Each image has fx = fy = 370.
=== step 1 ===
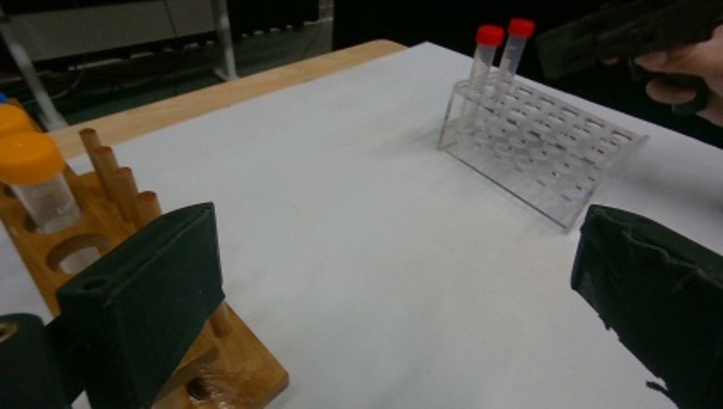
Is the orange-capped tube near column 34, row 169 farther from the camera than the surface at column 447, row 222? No.
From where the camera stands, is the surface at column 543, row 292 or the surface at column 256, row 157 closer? surface at column 543, row 292
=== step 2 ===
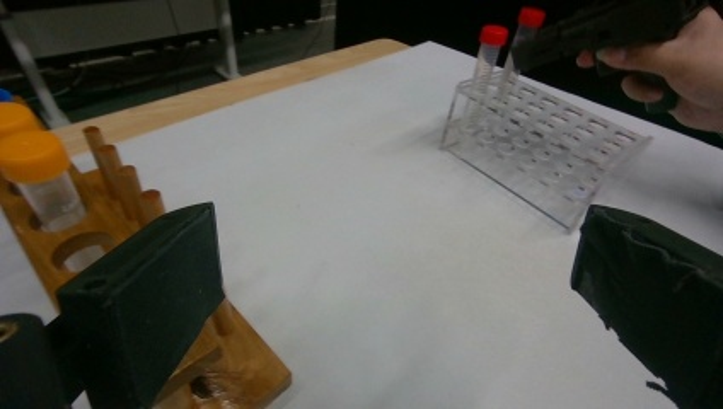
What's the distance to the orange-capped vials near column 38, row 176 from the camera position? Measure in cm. 14.0
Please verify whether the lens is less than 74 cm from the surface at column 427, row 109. Yes.
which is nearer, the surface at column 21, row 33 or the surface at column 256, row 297 surface at column 256, row 297
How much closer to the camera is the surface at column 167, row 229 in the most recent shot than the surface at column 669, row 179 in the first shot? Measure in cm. 32.4
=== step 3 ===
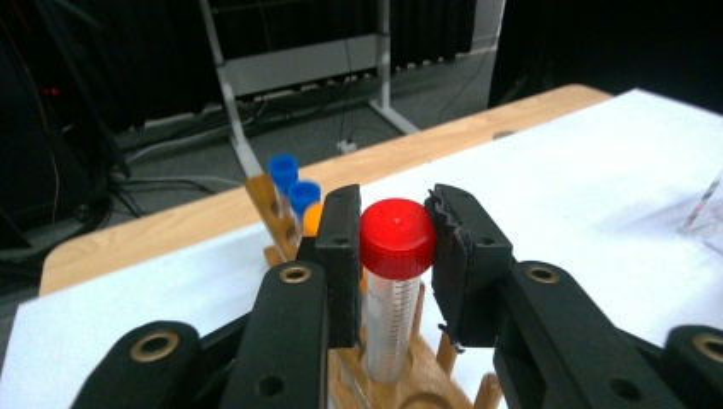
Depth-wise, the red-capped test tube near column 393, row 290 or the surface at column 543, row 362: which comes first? surface at column 543, row 362
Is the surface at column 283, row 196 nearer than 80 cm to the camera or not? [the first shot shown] Yes.
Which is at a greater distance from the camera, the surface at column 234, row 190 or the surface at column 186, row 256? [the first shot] surface at column 234, row 190
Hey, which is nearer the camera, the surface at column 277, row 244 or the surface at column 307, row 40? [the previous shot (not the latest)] surface at column 277, row 244
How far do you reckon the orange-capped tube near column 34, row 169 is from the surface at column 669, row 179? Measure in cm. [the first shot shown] 52.2
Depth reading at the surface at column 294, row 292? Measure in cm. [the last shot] 6.5
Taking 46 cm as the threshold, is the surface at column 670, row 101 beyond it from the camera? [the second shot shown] No.
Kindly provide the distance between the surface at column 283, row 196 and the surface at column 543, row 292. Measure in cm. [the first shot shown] 21.8
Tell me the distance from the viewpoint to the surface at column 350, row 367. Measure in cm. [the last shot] 15.4
